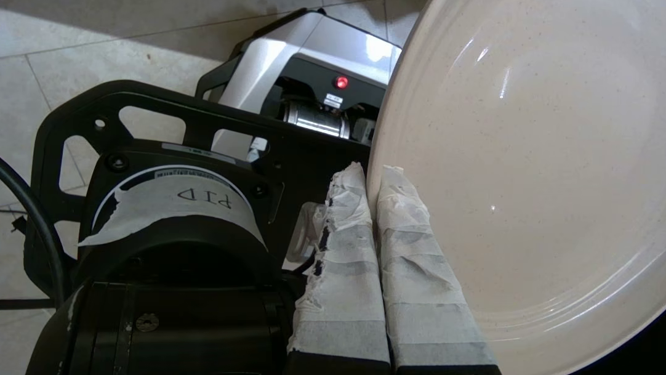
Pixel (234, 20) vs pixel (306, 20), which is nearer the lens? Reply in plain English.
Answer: Pixel (306, 20) is in front.
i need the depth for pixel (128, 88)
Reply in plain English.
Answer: That's 22.5cm.
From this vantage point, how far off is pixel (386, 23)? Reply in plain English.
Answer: Roughly 116.9cm from the viewpoint.
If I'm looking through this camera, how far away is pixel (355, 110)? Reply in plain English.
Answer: I'd estimate 99.5cm.
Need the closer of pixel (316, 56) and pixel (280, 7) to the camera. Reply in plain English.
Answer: Looks like pixel (316, 56).
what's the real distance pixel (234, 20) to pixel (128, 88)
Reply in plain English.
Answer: Around 89.8cm.
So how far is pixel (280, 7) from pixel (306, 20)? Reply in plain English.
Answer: Roughly 25.4cm.
